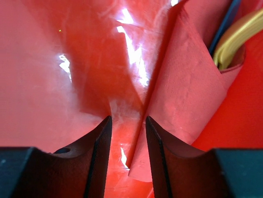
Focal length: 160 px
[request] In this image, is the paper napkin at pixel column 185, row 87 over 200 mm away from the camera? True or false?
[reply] False.
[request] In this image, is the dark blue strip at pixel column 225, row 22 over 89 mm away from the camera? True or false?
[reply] True.
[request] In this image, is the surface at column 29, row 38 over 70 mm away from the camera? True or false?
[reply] True.
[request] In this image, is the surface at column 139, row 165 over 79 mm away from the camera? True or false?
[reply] True.
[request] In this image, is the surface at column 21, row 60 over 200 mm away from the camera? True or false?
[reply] False.
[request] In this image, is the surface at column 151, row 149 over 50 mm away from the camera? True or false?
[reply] True.
